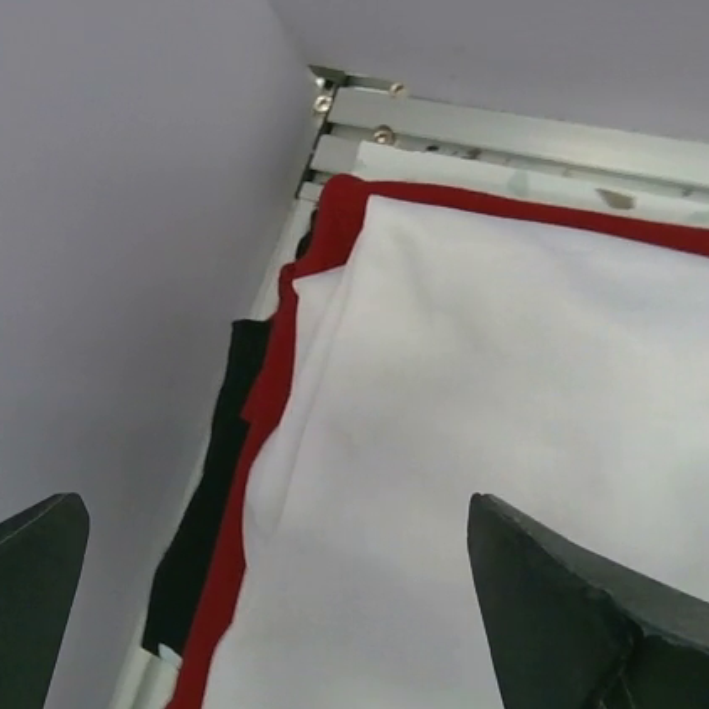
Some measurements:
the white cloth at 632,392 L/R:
Right.
